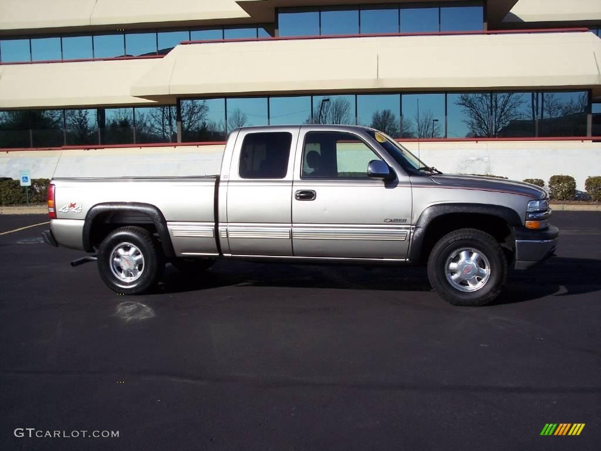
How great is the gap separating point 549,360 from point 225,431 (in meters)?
2.83

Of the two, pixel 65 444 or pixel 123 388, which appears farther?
pixel 123 388

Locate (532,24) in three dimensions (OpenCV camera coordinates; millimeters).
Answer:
(10247, -8870, 25438)

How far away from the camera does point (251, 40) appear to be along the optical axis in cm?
2216

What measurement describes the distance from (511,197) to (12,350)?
17.5 feet

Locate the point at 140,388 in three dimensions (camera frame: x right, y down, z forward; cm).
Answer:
(-122, 124, 437)

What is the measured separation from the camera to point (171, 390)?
4.32 meters

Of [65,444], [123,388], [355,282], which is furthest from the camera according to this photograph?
[355,282]

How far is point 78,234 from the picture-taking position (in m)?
7.29

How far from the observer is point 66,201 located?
7.31 m

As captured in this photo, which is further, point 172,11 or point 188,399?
point 172,11

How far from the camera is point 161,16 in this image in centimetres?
2556

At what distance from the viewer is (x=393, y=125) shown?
22.0 metres

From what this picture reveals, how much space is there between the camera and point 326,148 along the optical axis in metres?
6.92

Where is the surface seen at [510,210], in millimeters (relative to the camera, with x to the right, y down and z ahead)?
(2317, -165, 6348)

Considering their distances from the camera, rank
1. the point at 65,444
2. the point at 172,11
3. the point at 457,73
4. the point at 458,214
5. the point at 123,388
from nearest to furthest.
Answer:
the point at 65,444 < the point at 123,388 < the point at 458,214 < the point at 457,73 < the point at 172,11

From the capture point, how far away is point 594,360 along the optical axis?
15.9ft

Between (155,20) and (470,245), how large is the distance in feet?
75.3

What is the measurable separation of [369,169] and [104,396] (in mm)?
3605

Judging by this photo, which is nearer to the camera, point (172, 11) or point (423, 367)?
point (423, 367)

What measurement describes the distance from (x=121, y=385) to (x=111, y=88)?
72.2 ft

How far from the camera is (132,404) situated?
4094 mm

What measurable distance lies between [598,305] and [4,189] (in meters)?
19.7
